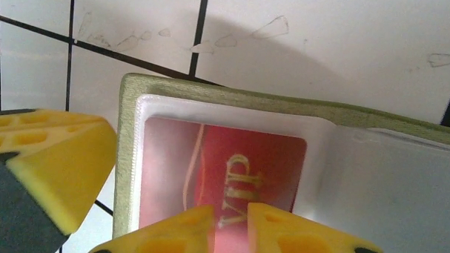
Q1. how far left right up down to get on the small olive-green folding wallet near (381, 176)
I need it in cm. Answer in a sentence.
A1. The offset is 5 centimeters to the right and 1 centimeter up.

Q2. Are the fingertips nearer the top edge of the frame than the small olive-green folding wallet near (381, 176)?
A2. No.

